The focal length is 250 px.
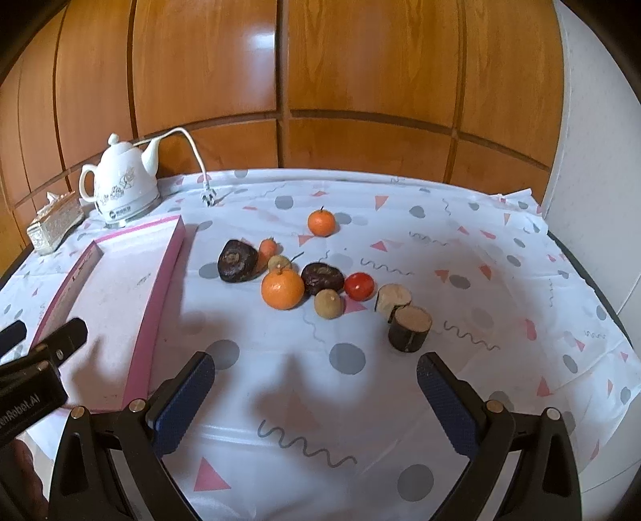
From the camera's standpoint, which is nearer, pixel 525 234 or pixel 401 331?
pixel 401 331

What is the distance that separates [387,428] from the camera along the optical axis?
146 mm

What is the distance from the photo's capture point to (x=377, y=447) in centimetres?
13.5

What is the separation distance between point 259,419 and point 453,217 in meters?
0.44

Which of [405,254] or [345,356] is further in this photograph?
[405,254]

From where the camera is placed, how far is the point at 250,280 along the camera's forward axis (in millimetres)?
264

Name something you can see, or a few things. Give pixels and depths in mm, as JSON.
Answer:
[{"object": "desk", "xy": [461, 225], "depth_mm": 393}]

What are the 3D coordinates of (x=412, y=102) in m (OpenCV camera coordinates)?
(0.204, -0.371, 0.390)

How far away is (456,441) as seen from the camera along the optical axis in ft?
0.20

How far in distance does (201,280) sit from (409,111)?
19.88 inches

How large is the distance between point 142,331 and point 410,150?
22.41 inches

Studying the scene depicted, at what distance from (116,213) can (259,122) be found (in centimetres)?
35.7

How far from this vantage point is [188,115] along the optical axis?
1.336 feet

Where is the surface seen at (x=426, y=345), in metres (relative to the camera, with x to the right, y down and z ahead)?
(0.102, 0.061, 0.205)

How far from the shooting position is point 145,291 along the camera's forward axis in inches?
9.45

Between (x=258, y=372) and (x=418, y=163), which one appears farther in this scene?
(x=418, y=163)

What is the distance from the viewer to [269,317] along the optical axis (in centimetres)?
22.6

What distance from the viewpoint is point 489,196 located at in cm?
48.2
